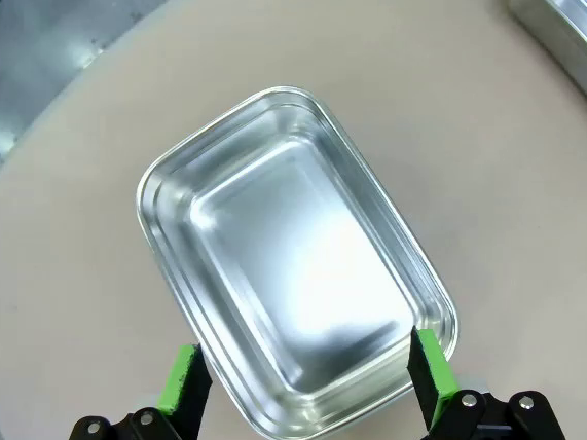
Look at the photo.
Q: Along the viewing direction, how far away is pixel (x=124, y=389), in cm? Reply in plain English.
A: The range from the camera to pixel (x=124, y=389) is 25.3 cm.
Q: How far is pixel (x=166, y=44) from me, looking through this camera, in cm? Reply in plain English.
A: From where the picture was taken, pixel (x=166, y=44) is about 29.8 cm away.
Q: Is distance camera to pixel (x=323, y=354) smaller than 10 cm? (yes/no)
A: No
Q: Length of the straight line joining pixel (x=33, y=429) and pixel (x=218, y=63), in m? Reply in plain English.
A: The segment joining pixel (x=33, y=429) and pixel (x=218, y=63) has a length of 0.384 m.
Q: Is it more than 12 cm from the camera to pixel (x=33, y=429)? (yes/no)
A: Yes
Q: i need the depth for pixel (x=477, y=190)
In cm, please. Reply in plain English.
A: The distance from the camera to pixel (x=477, y=190) is 23.9 cm.
